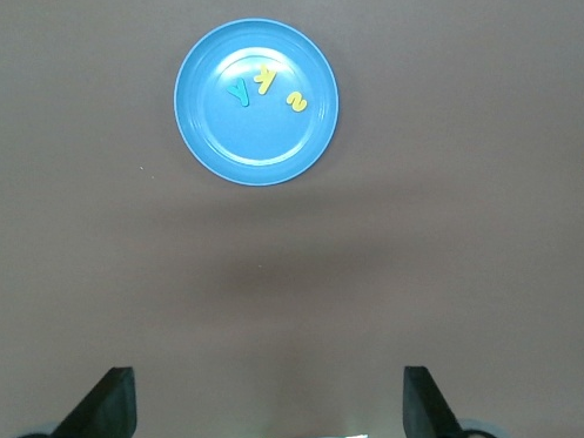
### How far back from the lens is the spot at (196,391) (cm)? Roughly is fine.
about 68 cm

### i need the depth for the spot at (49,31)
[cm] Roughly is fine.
about 54 cm

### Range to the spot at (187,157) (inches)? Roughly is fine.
about 23 in

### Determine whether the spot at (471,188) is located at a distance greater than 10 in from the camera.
yep

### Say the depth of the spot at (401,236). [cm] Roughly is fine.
about 61 cm

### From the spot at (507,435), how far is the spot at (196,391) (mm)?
about 479 mm

